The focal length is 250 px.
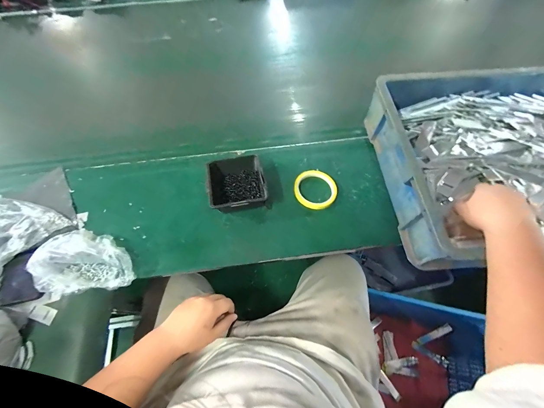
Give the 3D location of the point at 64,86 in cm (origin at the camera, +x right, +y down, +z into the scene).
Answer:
(-103.3, -58.6, 122.8)

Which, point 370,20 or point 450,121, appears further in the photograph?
point 370,20

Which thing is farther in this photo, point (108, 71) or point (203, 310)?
point (108, 71)

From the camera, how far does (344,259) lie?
2.228 ft

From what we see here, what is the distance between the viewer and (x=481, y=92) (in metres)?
0.574

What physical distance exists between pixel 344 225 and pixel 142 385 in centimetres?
46.2

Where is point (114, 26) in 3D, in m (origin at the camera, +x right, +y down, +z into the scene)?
(-0.733, -0.825, 1.144)

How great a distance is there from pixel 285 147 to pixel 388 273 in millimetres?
898

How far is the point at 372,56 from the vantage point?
4.107ft

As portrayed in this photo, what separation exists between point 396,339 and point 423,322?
5.44 inches

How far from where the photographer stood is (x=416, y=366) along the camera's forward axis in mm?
976

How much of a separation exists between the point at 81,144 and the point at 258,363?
1.693 metres

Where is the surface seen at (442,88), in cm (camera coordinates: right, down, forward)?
(39.4, -26.7, 57.1)

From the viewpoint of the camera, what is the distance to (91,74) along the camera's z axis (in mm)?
1256

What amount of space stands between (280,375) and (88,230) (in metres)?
0.486

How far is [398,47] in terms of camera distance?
3.957 feet

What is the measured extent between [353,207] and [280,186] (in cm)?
17.3

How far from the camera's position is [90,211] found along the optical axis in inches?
22.08

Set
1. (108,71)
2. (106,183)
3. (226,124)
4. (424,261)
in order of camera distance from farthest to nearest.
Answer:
(108,71)
(226,124)
(106,183)
(424,261)

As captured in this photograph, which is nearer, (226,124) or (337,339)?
(337,339)

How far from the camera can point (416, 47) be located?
1190 mm

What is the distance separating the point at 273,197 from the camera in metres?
0.554

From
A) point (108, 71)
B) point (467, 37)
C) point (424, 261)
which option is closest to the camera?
point (424, 261)
